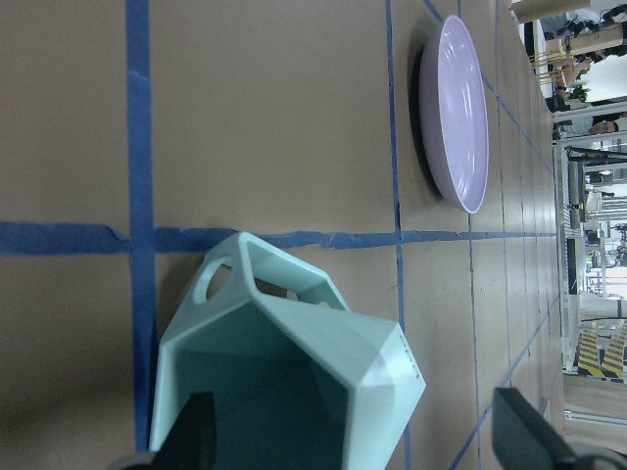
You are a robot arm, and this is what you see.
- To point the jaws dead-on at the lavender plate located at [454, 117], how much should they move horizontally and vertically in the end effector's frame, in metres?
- 0.139 meters to the right, then 0.151 meters up
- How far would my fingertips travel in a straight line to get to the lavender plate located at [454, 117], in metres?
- About 0.423 meters
